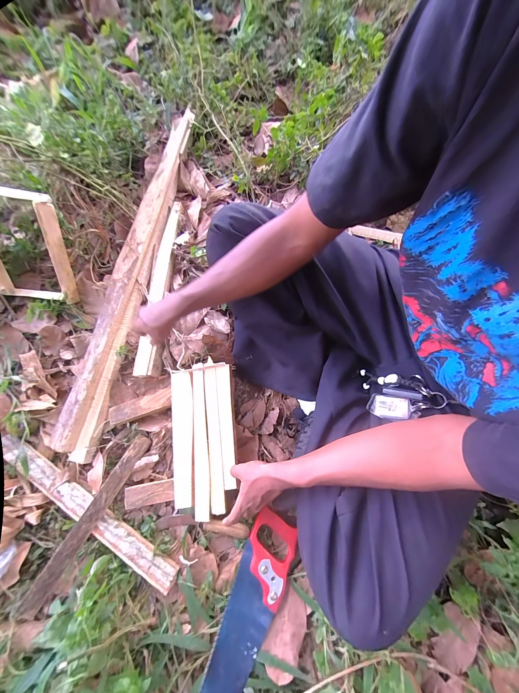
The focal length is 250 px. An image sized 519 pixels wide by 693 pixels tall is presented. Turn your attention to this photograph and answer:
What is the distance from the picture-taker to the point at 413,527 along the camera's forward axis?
0.316 m

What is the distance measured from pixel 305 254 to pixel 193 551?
0.574 meters

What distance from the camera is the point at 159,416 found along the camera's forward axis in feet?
1.845

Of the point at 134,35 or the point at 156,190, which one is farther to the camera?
the point at 134,35

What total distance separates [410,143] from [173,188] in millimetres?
662

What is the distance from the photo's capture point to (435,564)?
306 millimetres

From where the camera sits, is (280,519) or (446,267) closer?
(446,267)

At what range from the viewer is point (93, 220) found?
591 millimetres

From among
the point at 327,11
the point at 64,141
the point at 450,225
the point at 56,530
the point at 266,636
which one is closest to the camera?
the point at 450,225

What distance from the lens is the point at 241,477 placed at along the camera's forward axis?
0.429 metres

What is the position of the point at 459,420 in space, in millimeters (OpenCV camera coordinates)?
(233, 86, 287)

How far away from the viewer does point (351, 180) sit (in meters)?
0.239

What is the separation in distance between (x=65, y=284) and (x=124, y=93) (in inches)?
26.73

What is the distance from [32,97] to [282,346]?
1092 millimetres

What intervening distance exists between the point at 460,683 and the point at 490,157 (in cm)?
68.7

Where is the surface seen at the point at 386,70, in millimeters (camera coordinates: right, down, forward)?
(96, -209, 187)

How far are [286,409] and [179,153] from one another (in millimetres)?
759

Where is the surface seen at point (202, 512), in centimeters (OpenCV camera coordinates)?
(-11.0, 31.8, 47.1)

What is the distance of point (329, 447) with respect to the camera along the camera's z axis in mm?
379

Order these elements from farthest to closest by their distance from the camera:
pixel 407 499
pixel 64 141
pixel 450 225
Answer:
pixel 64 141 > pixel 407 499 > pixel 450 225

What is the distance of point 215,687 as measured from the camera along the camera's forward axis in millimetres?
395

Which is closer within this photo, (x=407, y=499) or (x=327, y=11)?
(x=407, y=499)

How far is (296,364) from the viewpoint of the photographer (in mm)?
469
